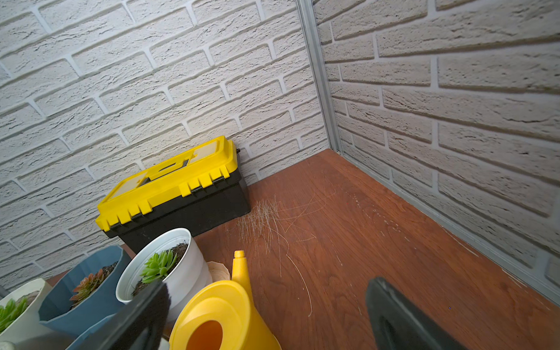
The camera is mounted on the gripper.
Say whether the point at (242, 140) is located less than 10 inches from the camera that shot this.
No.

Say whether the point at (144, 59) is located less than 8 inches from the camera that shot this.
No.

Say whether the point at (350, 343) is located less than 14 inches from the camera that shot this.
Yes.

